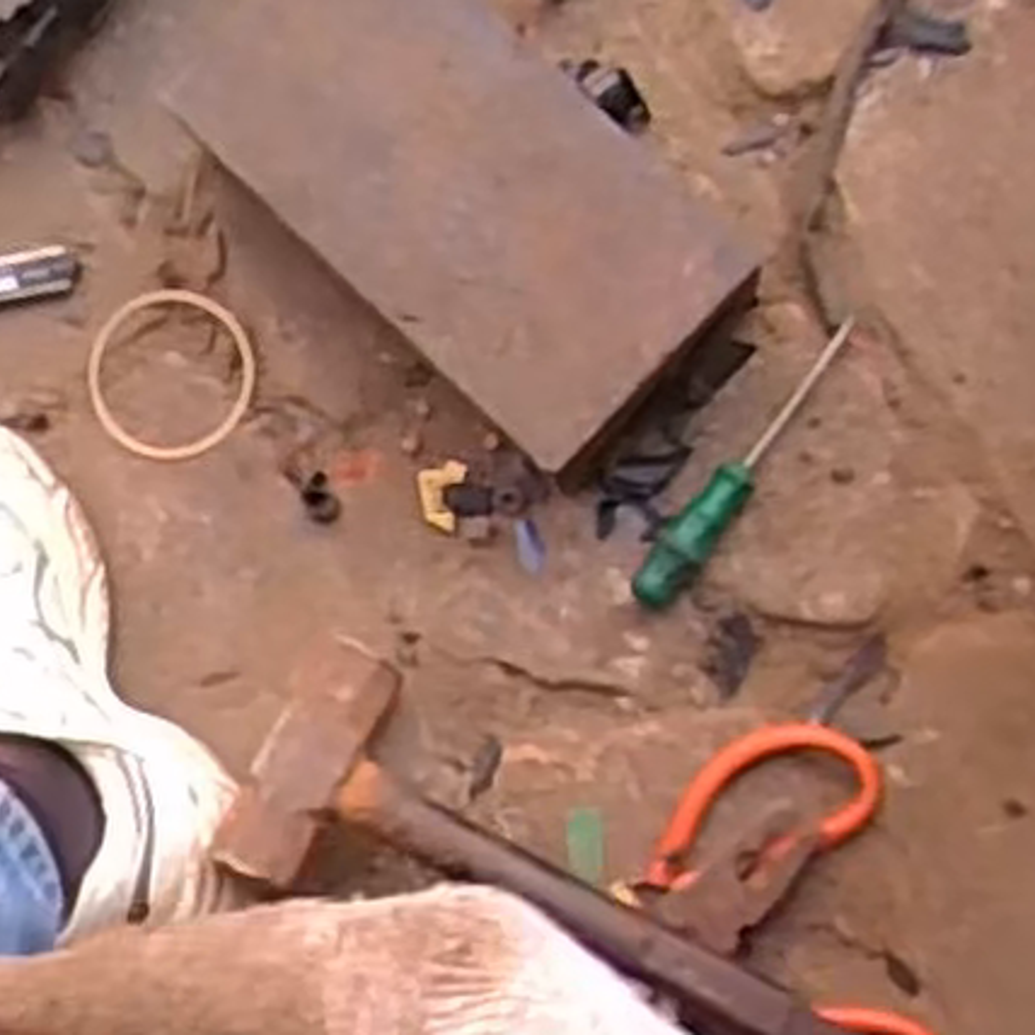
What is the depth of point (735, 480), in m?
0.675
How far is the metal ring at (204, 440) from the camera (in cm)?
73.4
